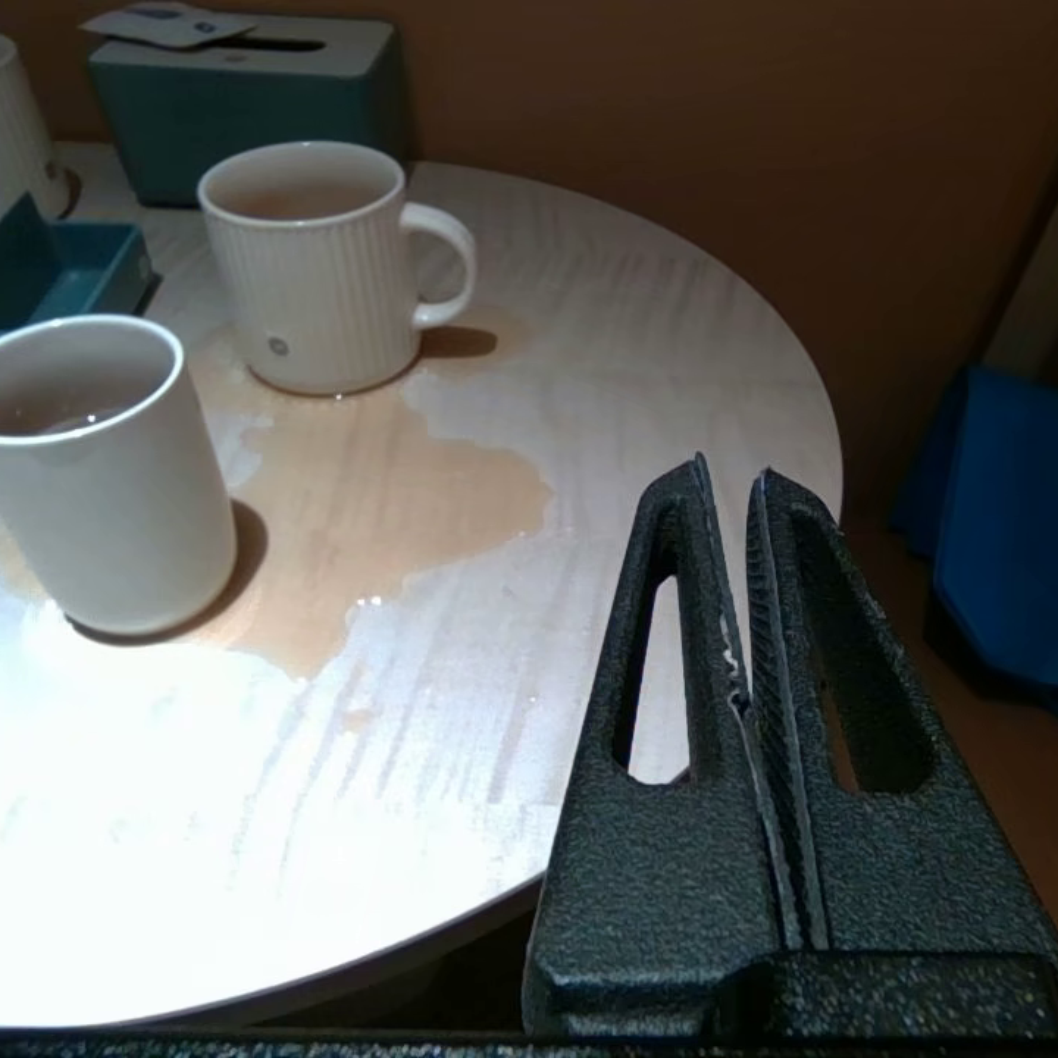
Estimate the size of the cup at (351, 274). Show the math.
True size ≈ 12.6 cm
Edge pixels: (312, 141), (382, 380)
Size in pixels = √((382 - 312)² + (380 - 141)²) = 249 px
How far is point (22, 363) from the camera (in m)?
0.326
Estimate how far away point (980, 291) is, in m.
0.780
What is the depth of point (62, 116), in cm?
68.2
